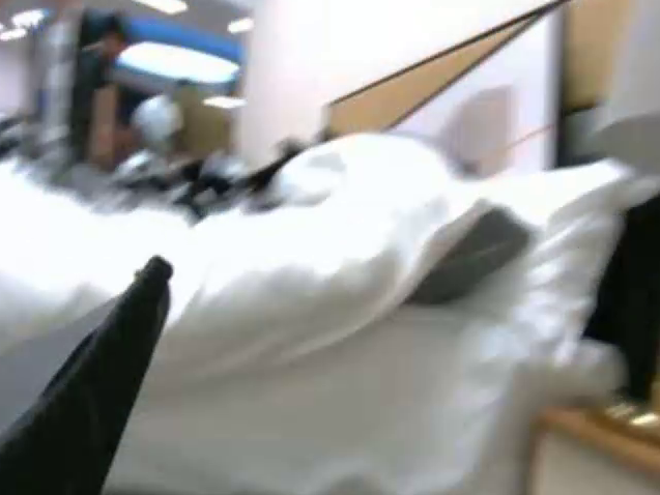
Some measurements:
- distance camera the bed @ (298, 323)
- 61.1 cm
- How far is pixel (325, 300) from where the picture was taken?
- 62.3 cm
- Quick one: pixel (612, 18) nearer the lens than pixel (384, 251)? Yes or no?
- no
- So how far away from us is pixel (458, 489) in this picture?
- 71.1 cm
